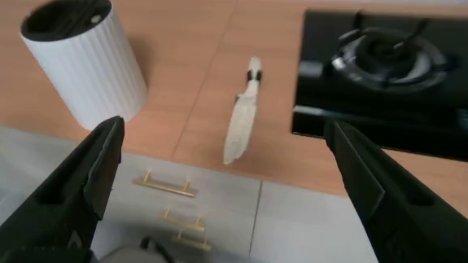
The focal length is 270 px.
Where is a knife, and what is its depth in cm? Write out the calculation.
Pixel: (244, 110)
Endpoints: (234, 109), (255, 114)
Size in the image = √((255 − 234)² + (114 − 109)²) = 22 px
True size ≈ 4.1 cm
Depth = focal length × true size / size in the image = 270 × 4.1 / 22 = 50.3 cm
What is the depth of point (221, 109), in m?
0.515
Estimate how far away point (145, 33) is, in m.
0.685
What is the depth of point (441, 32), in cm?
57.9
